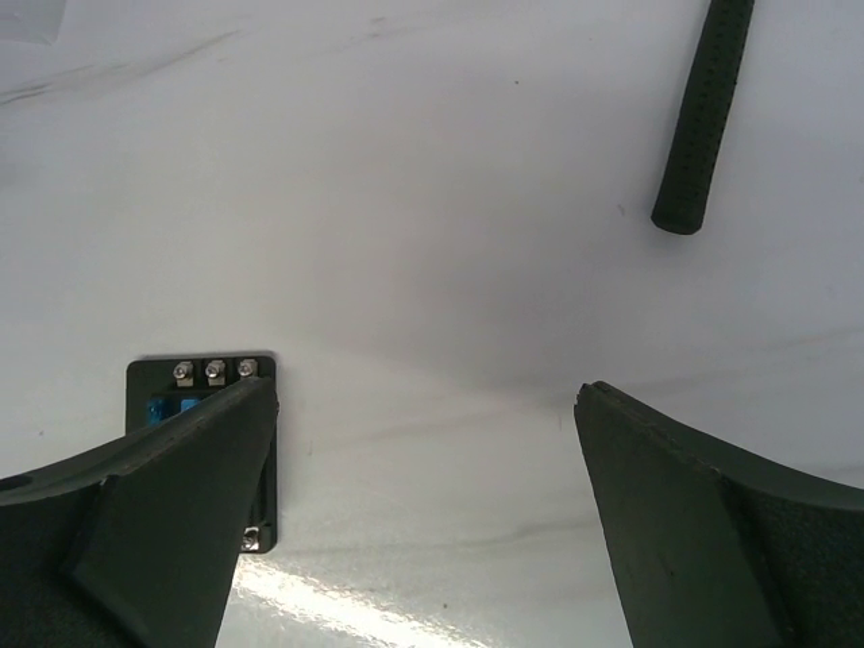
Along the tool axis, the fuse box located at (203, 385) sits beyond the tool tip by 5 cm.
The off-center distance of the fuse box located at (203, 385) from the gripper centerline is 10 cm to the left.
